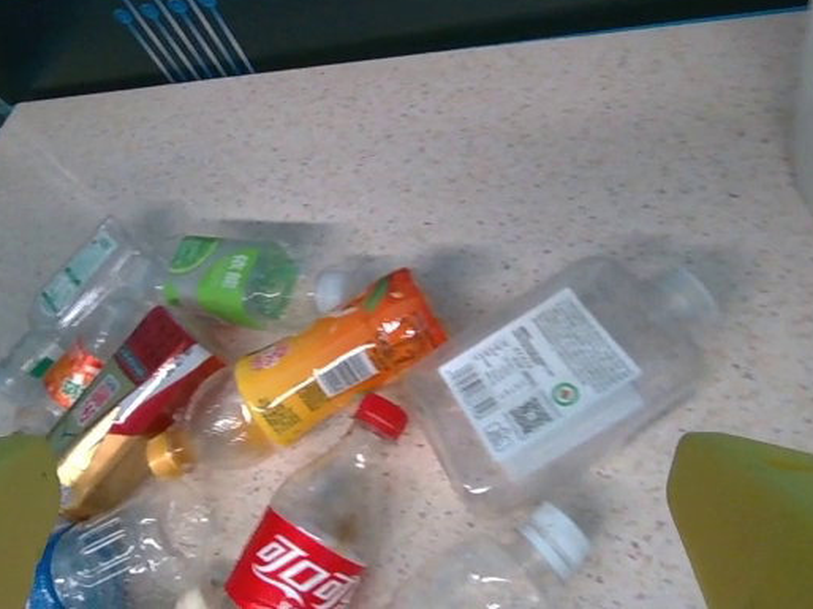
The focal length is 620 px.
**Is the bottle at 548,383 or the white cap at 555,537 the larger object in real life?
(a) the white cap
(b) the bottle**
(b)

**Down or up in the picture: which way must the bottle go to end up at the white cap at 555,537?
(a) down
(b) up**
(a)

